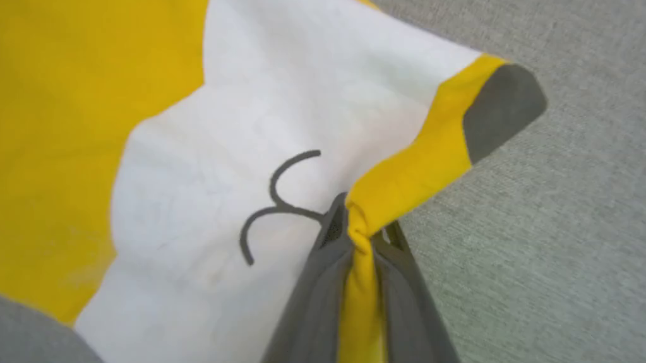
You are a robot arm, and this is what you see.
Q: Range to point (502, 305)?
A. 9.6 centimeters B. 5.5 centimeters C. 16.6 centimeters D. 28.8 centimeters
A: A
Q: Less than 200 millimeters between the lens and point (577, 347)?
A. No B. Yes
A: B
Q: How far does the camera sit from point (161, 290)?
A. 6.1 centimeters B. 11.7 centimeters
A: B
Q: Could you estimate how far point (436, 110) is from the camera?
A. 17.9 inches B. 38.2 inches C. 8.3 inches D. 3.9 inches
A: D
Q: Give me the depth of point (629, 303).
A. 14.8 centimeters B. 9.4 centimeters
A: B
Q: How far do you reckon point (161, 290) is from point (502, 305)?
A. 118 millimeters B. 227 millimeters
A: A
